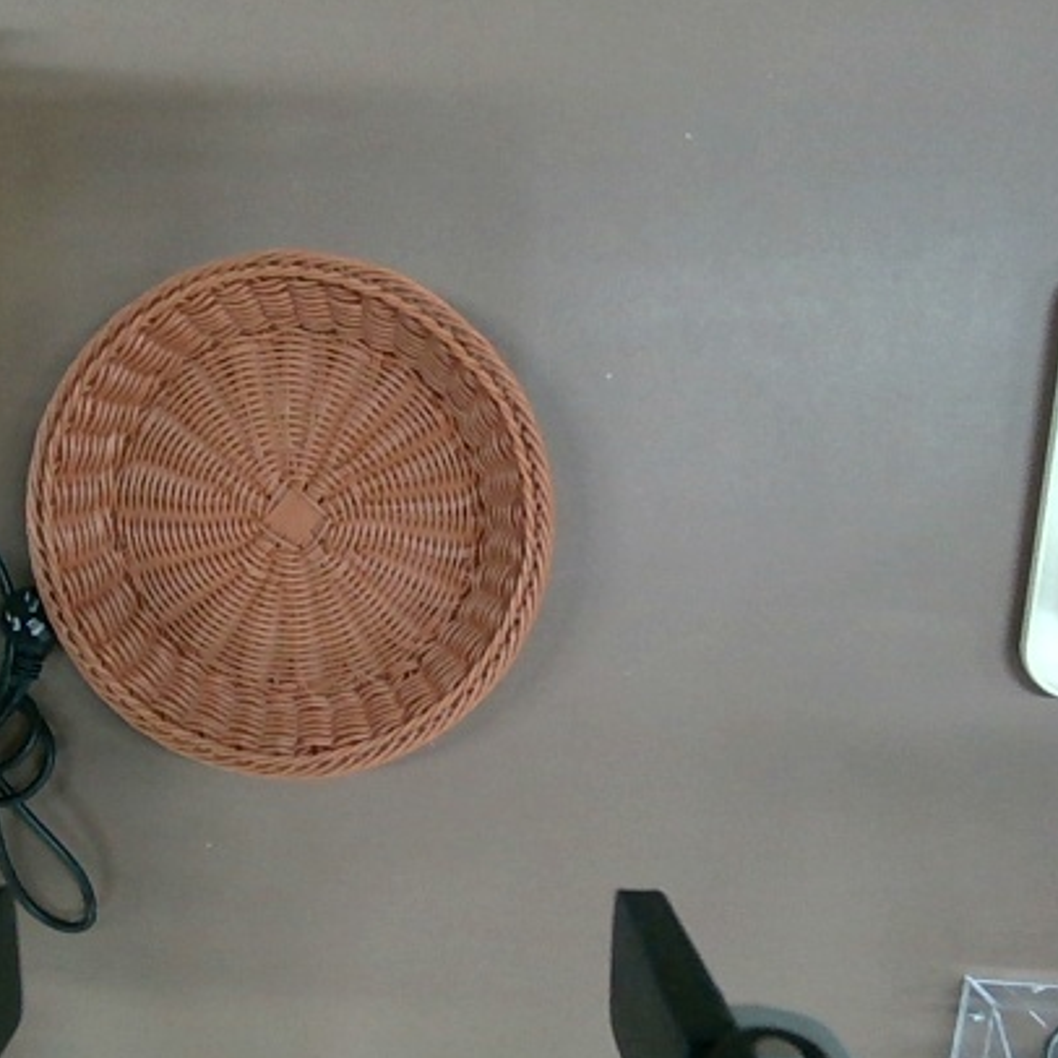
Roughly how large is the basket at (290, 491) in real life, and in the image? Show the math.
Actual span ≈ 29.1 cm
Opposite edges: (227, 260), (355, 771)
Span in pixels = √((355 − 227)² + (771 − 260)²) = 527 px
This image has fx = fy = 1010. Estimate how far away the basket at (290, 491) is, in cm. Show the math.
Distance = focal length × actual span / span in pixels = 1010 × 29.1 / 527 = 55.8 cm
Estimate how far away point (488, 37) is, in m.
0.570
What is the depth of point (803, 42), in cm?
56.7
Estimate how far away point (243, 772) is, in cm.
58.5
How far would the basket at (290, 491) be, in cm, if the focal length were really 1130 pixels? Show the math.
Distance = focal length × actual span / span in pixels = 1130 × 29.1 / 527 = 62.4 cm
